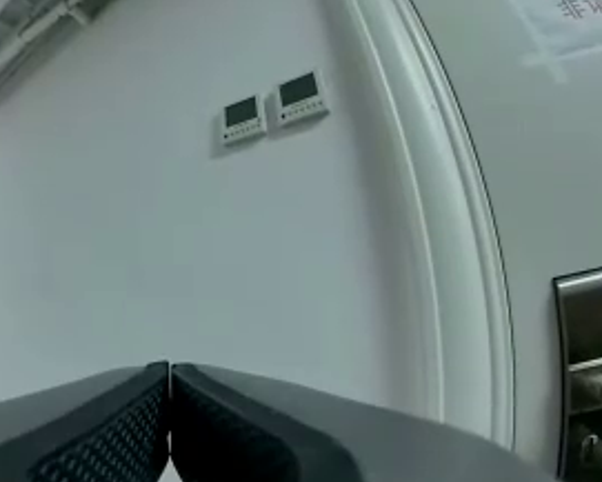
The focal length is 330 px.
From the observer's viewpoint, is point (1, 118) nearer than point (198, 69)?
No

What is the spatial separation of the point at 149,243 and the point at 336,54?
0.514m

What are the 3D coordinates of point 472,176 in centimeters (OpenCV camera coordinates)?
(24.1, -8.2, 47.9)

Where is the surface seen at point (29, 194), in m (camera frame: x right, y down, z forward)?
(-0.872, -0.137, 0.846)

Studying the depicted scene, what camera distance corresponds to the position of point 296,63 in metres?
0.601

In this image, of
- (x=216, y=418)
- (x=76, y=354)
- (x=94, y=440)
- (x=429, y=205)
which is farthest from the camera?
(x=76, y=354)

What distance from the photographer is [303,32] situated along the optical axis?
60.8 centimetres

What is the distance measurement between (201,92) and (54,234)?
0.572 metres

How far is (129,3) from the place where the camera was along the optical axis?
34.09 inches

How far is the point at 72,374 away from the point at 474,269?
795 millimetres

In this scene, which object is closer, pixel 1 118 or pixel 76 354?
pixel 76 354

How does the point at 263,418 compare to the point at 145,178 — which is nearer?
the point at 263,418

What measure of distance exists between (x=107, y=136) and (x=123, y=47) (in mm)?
328

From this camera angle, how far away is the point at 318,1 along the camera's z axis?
1.995 feet

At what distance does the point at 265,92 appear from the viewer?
61.1 cm

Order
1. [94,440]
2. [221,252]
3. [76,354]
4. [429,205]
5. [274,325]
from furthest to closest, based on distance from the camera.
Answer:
[76,354] → [221,252] → [274,325] → [429,205] → [94,440]

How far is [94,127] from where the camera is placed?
78.4cm

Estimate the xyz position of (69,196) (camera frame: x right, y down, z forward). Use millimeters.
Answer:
(-619, -112, 759)

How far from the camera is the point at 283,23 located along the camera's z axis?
0.628m

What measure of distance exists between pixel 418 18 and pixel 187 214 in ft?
1.810

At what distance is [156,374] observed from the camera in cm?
9.4

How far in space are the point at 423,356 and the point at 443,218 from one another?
6.92 inches

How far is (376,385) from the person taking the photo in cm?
46.6
